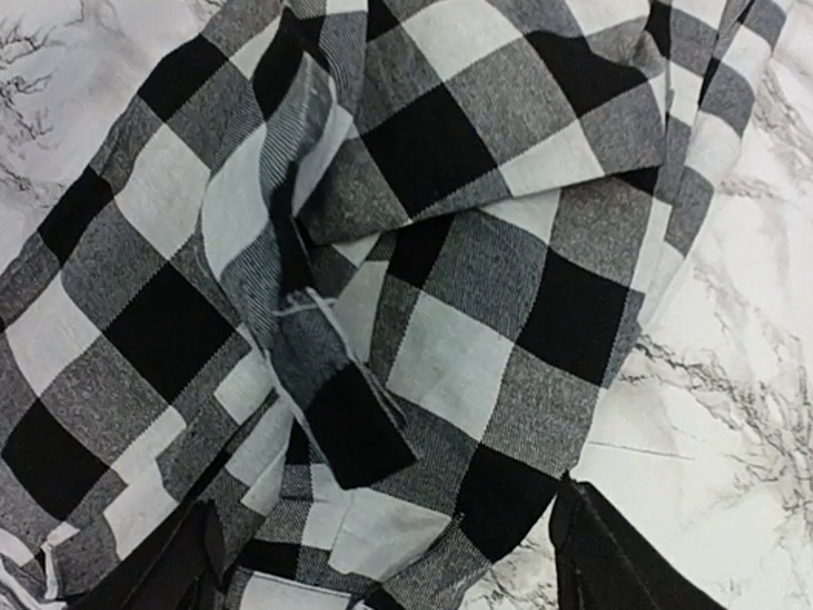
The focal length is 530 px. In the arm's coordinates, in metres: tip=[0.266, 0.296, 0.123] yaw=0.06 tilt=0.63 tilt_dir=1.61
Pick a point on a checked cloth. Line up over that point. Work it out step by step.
Checked cloth: at (196, 341)
Going straight down, the gripper lands at: (370, 441)
Error right in the picture ≈ -0.067 m
Error up in the picture ≈ 0.040 m
Picture right, in the arm's axes = (cos(yaw), sin(yaw)) = (cos(0.06), sin(0.06)) = (0.998, 0.060)
Picture up, in the arm's axes = (-sin(yaw), cos(yaw)) = (-0.060, 0.998)
Move = error right · picture right + error up · picture up = -0.067 · (0.998, 0.060) + 0.040 · (-0.060, 0.998) = (-0.069, 0.036) m
Goal = tip + move = (0.266, 0.296) + (-0.069, 0.036) = (0.197, 0.332) m
Distance to move = √((-0.069)² + 0.036²) = 0.078 m
Lined up already (within 0.02 m)? 0.078 ≥ 0.02, so no
